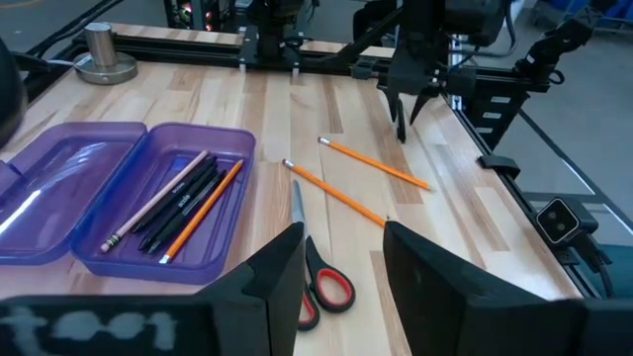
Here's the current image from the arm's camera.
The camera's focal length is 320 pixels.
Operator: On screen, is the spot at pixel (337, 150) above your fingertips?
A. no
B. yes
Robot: B
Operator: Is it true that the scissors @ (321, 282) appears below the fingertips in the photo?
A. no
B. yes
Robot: B
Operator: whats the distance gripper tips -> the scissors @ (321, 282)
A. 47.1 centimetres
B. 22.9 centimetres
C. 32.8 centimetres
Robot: B
